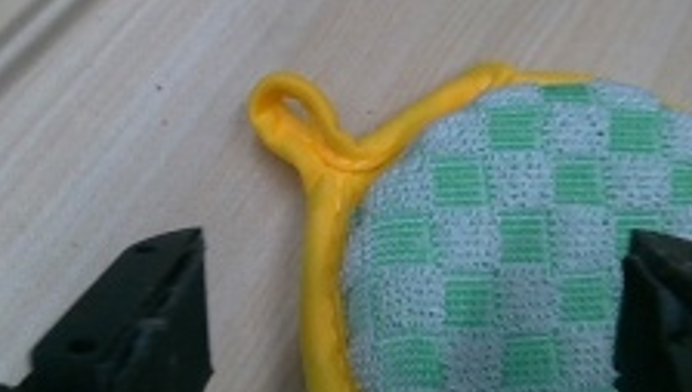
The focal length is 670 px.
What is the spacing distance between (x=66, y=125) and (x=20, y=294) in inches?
1.52

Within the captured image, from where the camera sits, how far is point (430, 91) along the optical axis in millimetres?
163

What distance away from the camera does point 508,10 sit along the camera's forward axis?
6.85 inches

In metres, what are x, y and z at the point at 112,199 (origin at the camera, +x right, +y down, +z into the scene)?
(-0.050, 0.001, 0.145)

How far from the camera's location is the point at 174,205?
0.479 feet

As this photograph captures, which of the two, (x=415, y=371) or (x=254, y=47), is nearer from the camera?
(x=415, y=371)

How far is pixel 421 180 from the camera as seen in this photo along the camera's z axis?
12.7cm

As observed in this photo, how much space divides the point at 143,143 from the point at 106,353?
9.0 centimetres

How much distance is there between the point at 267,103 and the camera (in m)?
0.148

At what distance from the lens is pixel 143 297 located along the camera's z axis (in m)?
0.079

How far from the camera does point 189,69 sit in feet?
0.519

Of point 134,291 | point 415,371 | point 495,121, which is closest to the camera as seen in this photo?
point 134,291

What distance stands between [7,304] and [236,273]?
0.151 feet

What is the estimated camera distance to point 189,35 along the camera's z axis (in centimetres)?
16.1

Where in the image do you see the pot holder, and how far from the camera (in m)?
(585, 334), 0.118 m

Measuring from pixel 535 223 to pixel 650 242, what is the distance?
0.037 m

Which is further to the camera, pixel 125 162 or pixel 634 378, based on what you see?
pixel 125 162

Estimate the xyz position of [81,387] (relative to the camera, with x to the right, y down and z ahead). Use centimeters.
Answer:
(-2.6, 1.9, 6.4)
